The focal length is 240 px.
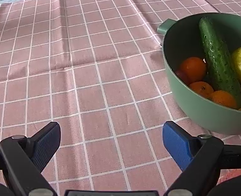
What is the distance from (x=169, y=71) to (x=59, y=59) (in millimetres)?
212

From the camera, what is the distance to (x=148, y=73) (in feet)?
1.19

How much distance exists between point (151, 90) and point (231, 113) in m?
0.14

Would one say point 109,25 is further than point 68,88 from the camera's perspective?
Yes

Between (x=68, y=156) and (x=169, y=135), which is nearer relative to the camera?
(x=169, y=135)

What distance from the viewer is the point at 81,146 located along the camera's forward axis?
0.29 metres

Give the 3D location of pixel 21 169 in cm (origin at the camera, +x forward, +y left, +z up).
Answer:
(7.5, 3.4, -2.6)

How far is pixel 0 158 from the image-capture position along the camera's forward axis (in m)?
0.09

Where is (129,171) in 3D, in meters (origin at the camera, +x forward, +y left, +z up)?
(0.262, -0.010, -0.084)

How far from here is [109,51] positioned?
402mm

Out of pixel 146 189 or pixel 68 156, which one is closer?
pixel 146 189

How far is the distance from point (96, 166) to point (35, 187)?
208mm

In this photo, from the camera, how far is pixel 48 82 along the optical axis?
359 mm

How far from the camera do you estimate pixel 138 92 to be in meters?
0.34

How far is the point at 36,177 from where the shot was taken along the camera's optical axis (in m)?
0.07

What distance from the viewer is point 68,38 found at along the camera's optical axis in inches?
17.31

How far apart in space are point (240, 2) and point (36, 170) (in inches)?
24.19

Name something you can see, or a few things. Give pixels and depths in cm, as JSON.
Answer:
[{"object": "pink checked tablecloth", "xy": [46, 61], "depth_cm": 39.1}, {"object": "cucumber", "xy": [218, 58], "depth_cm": 29.6}]
